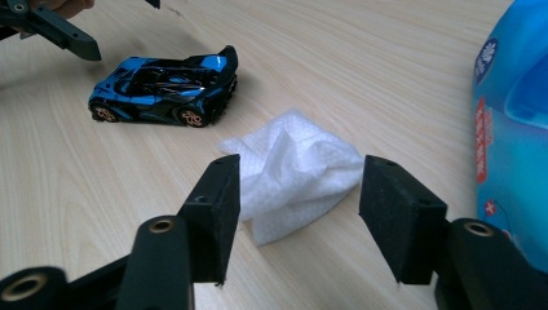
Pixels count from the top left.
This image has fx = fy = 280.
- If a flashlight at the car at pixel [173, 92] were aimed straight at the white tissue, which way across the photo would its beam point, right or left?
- right
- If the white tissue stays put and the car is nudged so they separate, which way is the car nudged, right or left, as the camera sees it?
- left
